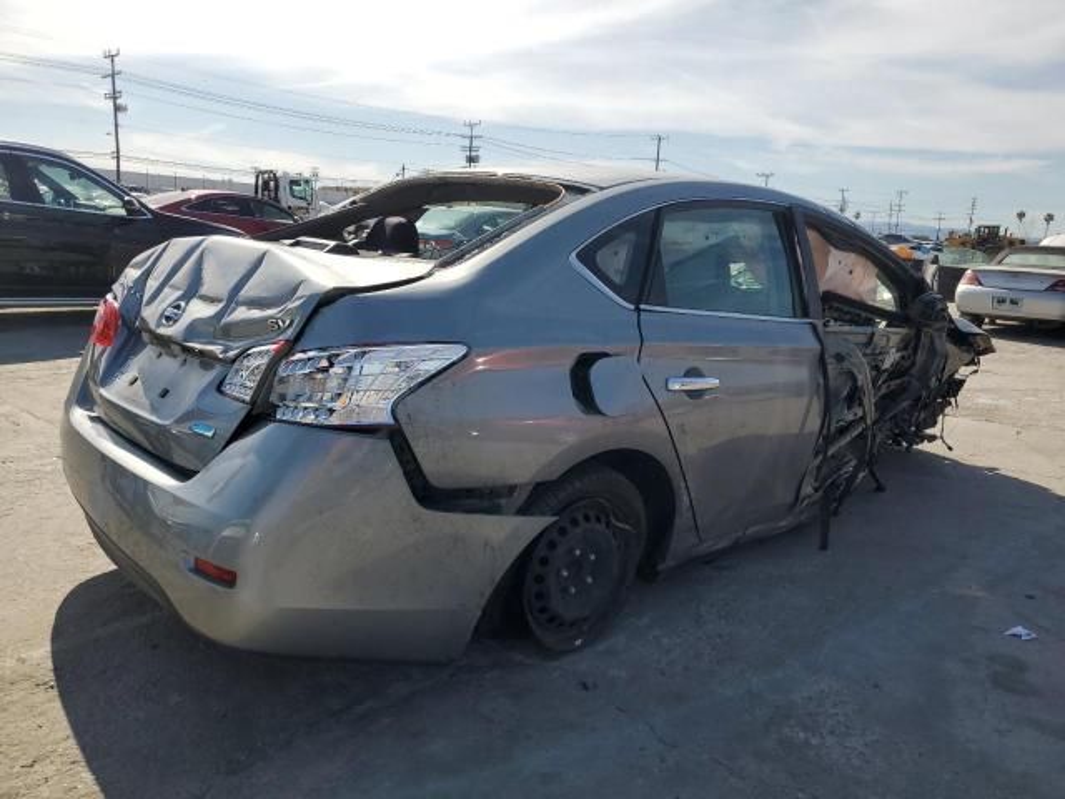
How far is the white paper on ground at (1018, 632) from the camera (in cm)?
343.4
